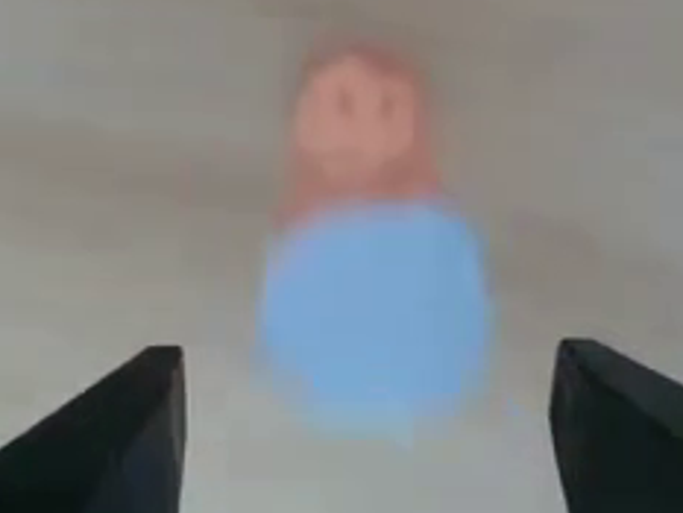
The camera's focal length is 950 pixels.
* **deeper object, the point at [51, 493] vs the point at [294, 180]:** point at [294, 180]
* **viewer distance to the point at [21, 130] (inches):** 6.1
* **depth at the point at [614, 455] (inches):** 3.5
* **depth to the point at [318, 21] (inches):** 5.8
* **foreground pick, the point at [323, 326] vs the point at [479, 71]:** point at [323, 326]
